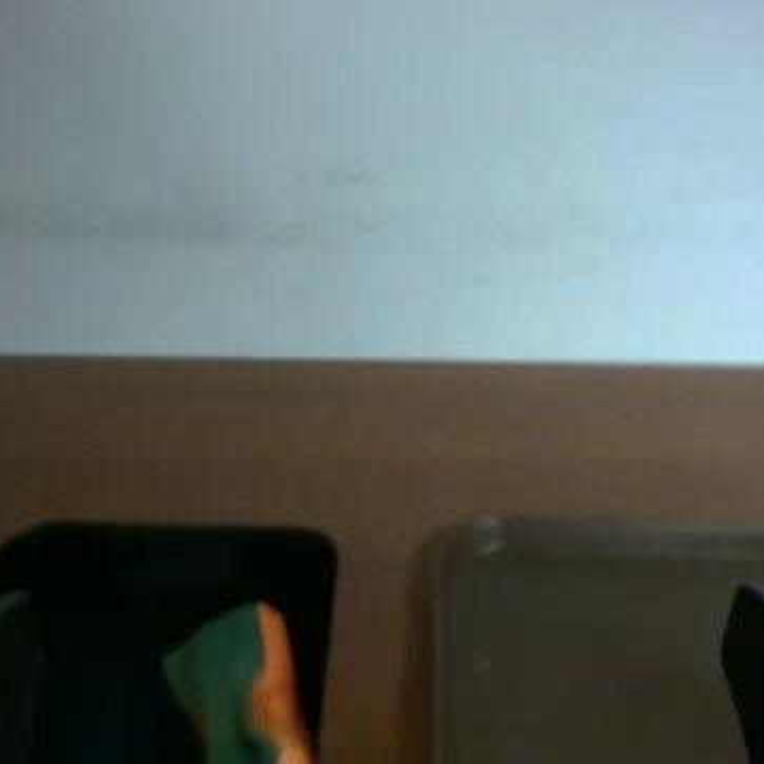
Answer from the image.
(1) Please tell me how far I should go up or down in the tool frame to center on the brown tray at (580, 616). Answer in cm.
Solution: Move 22.0 cm down.
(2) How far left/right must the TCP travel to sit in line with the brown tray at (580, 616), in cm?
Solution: It's 10.9 cm to the right.
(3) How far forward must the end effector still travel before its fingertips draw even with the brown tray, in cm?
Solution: Still 22.3 cm.
